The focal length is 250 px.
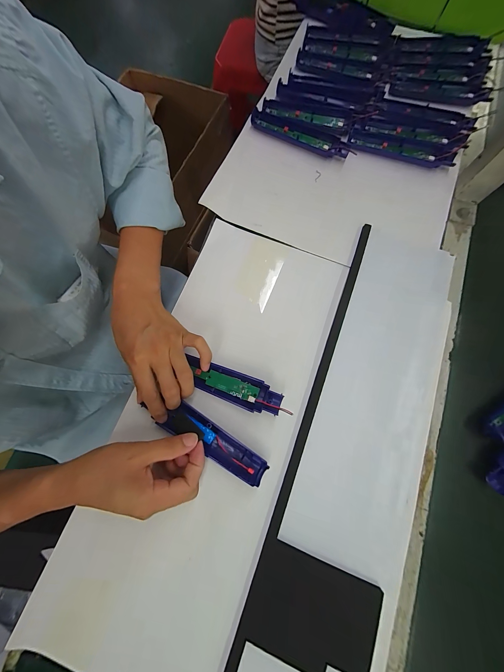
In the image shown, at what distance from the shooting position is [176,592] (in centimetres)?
32.0

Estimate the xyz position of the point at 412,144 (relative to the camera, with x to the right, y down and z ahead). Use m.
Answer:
(0.273, -0.330, 0.409)

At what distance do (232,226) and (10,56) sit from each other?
0.852 ft

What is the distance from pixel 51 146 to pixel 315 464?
0.446 meters

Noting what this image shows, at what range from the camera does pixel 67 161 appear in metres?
0.220

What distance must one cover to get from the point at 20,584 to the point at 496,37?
1748mm

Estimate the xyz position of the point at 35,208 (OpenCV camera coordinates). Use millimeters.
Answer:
(-198, -117, 211)

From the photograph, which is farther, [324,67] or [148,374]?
[324,67]

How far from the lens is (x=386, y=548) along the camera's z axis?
0.978ft

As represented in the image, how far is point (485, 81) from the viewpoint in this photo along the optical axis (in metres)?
0.441

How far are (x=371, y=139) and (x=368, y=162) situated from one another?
47 millimetres

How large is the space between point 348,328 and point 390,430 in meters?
0.146

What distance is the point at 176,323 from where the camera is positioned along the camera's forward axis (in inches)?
12.17

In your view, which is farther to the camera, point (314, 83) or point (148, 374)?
point (314, 83)

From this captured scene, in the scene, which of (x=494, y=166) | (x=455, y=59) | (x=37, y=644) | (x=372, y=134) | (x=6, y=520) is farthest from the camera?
(x=455, y=59)

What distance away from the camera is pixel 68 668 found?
277mm

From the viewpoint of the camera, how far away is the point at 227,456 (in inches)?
12.10

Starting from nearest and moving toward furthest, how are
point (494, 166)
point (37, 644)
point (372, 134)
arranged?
1. point (37, 644)
2. point (494, 166)
3. point (372, 134)

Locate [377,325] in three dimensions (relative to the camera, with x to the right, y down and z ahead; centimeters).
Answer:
(18.7, -1.9, 37.8)

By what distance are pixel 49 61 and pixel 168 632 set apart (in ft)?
1.861

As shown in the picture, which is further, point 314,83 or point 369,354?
point 314,83

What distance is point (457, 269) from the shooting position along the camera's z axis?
0.377 meters

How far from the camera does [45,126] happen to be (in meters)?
0.192
